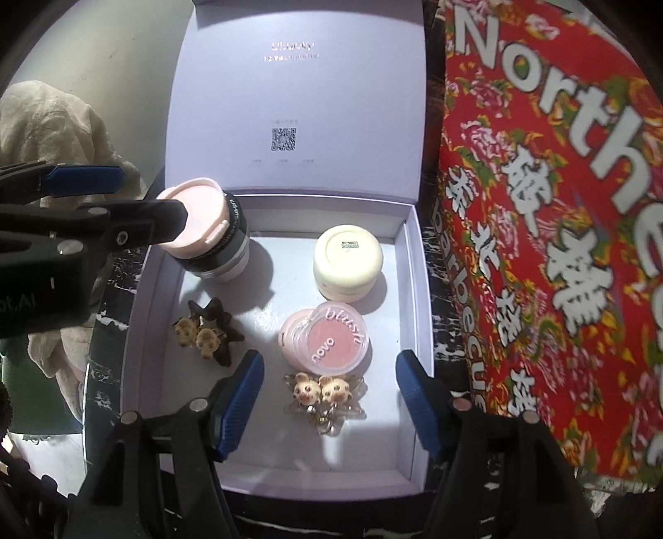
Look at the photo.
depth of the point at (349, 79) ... 0.150 meters
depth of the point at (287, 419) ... 0.185 meters
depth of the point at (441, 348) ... 0.214 meters
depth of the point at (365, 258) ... 0.183 meters
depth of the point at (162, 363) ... 0.188 meters
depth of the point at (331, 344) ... 0.176 meters
